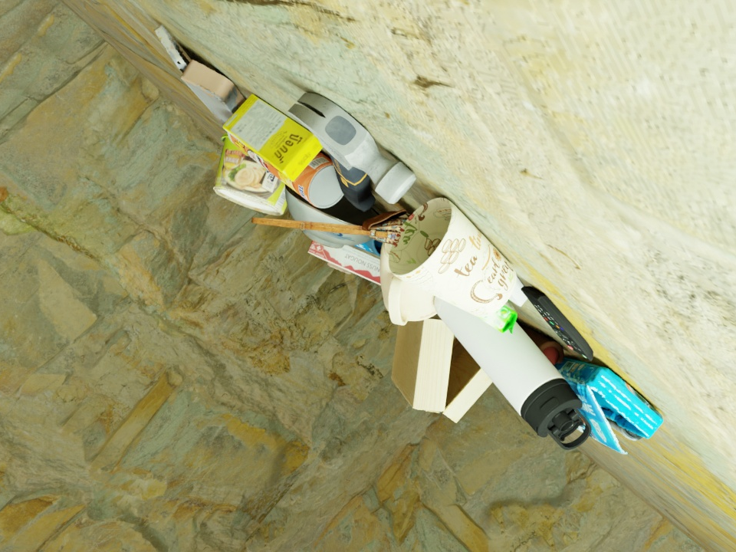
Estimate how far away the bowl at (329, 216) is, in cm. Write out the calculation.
Endpoints: (286, 197), (379, 214)
Real size: about 13.3 cm
Apparent size = sqrt((379 - 286)^2 + (214 - 197)^2) = 95 px
Focal length: about 700 px
Distance = focal length * real size / apparent size = 700 * 13.3 / 95 = 98.0 cm
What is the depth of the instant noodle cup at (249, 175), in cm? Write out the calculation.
Endpoints: (219, 160), (283, 214)
Real size: about 13.6 cm
Apparent size = sqrt((283 - 219)^2 + (214 - 160)^2) = 84 px
Distance = focal length * real size / apparent size = 700 * 13.6 / 84 = 113.3 cm
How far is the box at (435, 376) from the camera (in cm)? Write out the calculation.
Endpoints: (397, 327), (466, 413)
Real size: about 16.4 cm
Apparent size = sqrt((466 - 397)^2 + (413 - 327)^2) = 110 px
Distance = focal length * real size / apparent size = 700 * 16.4 / 110 = 104.4 cm
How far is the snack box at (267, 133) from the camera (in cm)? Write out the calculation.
Endpoints: (237, 109), (308, 165)
Real size: about 11.5 cm
Apparent size = sqrt((308 - 237)^2 + (165 - 109)^2) = 90 px
Distance = focal length * real size / apparent size = 700 * 11.5 / 90 = 89.4 cm
